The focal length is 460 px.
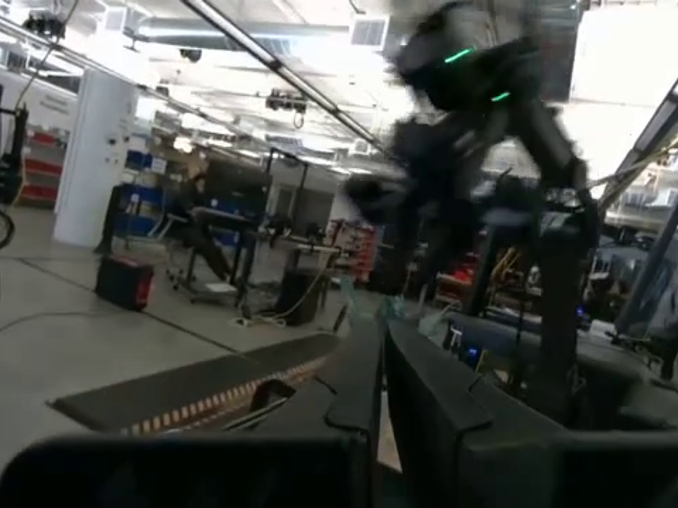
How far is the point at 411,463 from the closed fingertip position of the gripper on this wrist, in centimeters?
3.4

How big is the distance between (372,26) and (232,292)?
8.413 feet

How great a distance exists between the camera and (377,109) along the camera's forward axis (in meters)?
4.927

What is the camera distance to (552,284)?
2.041 feet

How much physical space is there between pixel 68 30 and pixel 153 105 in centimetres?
96.7

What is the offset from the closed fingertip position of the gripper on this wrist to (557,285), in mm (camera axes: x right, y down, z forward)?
(287, 23, 511)

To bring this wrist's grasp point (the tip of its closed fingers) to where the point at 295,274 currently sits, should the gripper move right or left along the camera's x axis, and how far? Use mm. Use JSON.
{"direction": "left", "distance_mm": 378}

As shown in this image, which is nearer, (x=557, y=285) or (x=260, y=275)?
(x=557, y=285)

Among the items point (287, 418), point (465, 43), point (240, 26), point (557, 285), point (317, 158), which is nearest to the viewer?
point (287, 418)

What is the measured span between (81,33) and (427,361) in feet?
17.911

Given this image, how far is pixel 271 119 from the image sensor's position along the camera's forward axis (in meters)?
5.019

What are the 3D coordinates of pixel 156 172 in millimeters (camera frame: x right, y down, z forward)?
(-1823, -808, 4566)

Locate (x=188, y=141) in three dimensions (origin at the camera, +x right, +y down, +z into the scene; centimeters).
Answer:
(-167.1, -124.6, 509.4)

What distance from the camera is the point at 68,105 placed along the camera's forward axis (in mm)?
4606

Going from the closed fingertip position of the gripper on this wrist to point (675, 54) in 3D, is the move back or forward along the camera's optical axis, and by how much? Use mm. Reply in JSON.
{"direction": "forward", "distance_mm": 2763}

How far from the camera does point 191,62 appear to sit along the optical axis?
472.8 cm

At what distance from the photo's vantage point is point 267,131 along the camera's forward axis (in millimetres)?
5074

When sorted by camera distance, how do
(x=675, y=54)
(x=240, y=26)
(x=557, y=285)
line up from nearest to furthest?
(x=557, y=285), (x=675, y=54), (x=240, y=26)

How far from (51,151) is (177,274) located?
1.899 metres

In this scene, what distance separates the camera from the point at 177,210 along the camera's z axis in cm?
433.8

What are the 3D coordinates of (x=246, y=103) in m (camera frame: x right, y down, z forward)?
(-1.005, -1.632, 4.984)

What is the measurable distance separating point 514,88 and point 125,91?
4.771 meters

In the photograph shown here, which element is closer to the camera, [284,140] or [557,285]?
[557,285]

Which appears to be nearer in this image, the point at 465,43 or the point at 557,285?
the point at 465,43

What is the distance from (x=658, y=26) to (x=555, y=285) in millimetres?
2888

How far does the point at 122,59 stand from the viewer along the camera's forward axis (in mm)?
4638

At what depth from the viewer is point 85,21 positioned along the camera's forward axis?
4429 mm
